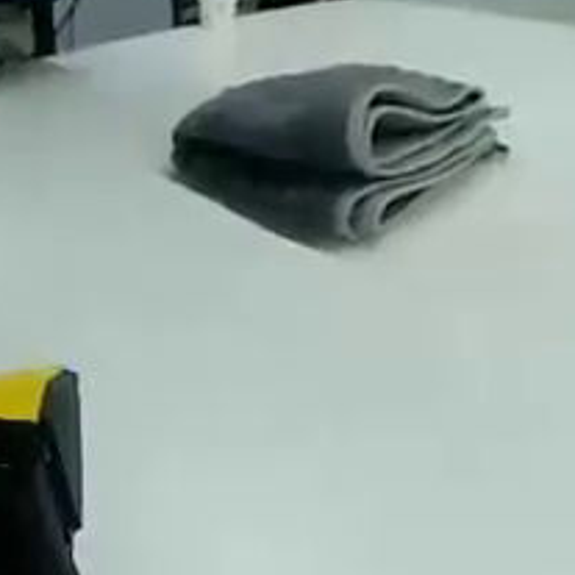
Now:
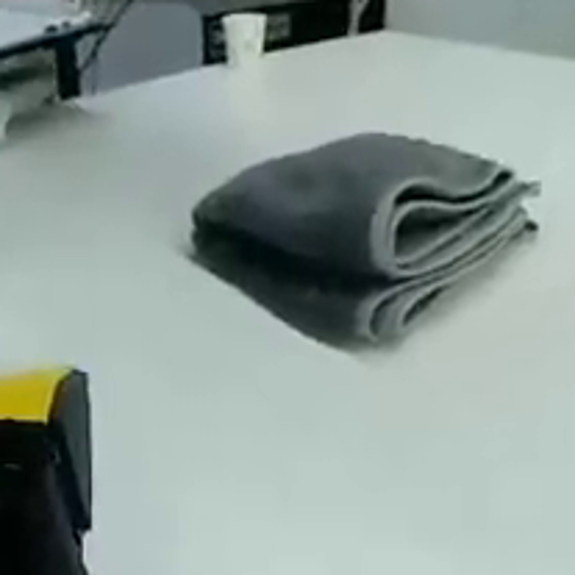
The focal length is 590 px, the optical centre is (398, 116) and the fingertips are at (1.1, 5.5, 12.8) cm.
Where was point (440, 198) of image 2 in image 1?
[412, 107]
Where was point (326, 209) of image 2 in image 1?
[304, 116]
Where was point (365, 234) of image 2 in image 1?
[342, 135]
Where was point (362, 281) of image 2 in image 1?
[340, 178]
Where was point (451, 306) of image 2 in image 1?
[427, 212]
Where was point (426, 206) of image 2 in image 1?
[399, 113]
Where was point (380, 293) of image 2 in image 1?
[358, 190]
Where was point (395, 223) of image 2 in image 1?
[371, 126]
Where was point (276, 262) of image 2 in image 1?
[256, 168]
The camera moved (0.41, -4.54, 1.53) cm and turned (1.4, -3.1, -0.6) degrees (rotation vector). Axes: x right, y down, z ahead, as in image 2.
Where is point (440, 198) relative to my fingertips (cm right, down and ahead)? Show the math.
In image 1: (412, 107)
Lens distortion: small
Without the rotation = (412, 107) rotated by (-1.4, 3.1, 0.6) degrees = (444, 122)
Shift in y = 122 - 198 = -76 px
Pixels from centre = 122 - 116 = 6 px
Depth = (focal length * move down - pixels from centre * move ahead) / shift = (590 * (-4.54) - 6 * 1.53) / (-76) = (-2678.6 - 9.18) / (-76) = -2687.78 / (-76) = 35.4 cm
Right of the camera = (x - centre x) * depth / focal length = (440 - 398) * 35.4 / 590 = 2.5 cm
Down from the camera = (y - centre y) * depth / focal length = (198 - 116) * 35.4 / 590 = 4.9 cm
From the fingertips = (right, down, depth) - fingertips = (2.5, 4.9, 35.4) - (1.1, 5.5, 12.8) = (1.4, -0.6, 22.6) cm
Would the fingertips close on that exact spot? no
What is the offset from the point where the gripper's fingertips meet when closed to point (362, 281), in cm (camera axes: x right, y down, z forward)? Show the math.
In image 1: (340, 178)
Lens distortion: small
Without the rotation = (340, 178) rotated by (-1.4, 3.1, 0.6) degrees = (371, 192)
Shift in y = 192 - 281 = -89 px
Pixels from centre = 192 - 116 = 76 px
Depth = (focal length * move down - pixels from centre * move ahead) / shift = (590 * (-4.54) - 76 * 1.53) / (-89) = (-2678.6 - 116.28) / (-89) = -2794.88 / (-89) = 31.4 cm
Right of the camera ~ -2.0 cm
Down from the camera ~ 9.1 cm
From the fingertips = (right, down, depth) - fingertips = (-2.0, 9.1, 31.4) - (1.1, 5.5, 12.8) = (-3.1, 3.6, 18.6) cm
Would the fingertips close on that exact spot? no
